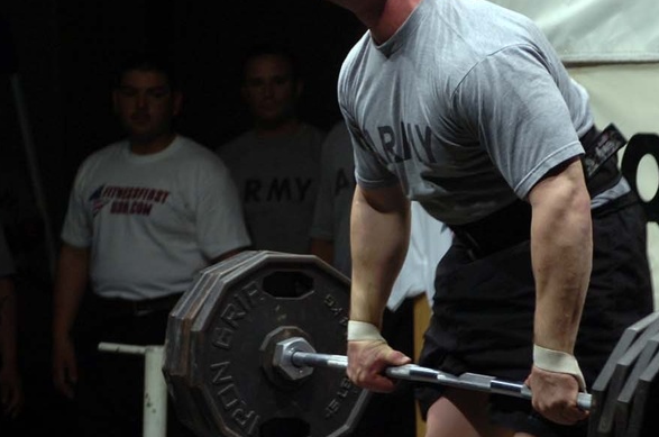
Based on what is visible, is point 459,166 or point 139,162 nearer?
point 459,166

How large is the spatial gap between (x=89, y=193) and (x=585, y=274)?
3.76 meters

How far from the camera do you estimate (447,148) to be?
16.5ft

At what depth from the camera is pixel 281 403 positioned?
19.8ft

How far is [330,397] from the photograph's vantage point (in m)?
6.15

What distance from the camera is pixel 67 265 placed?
8.55 meters

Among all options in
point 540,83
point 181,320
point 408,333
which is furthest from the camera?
point 408,333

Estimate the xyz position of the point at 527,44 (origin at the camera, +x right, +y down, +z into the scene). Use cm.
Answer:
(29, -26, 494)

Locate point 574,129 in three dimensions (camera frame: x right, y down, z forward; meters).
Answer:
(0.36, -0.13, 4.89)

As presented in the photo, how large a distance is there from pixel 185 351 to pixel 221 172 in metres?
2.45

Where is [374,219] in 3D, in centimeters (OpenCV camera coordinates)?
(8, 0, 558)

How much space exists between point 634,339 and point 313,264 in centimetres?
167

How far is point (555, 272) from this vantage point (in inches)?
187

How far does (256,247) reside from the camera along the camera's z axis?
28.5 feet

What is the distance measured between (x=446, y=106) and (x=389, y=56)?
0.79 ft

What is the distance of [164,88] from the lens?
8.40 m

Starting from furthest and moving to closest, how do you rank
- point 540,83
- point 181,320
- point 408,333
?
point 408,333 > point 181,320 > point 540,83

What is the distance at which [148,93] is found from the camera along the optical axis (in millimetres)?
8340

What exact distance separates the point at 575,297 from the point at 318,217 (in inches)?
139

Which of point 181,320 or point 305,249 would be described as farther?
point 305,249

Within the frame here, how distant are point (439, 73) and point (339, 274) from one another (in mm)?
1307

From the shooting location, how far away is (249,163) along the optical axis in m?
8.79

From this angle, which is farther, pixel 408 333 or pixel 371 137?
pixel 408 333
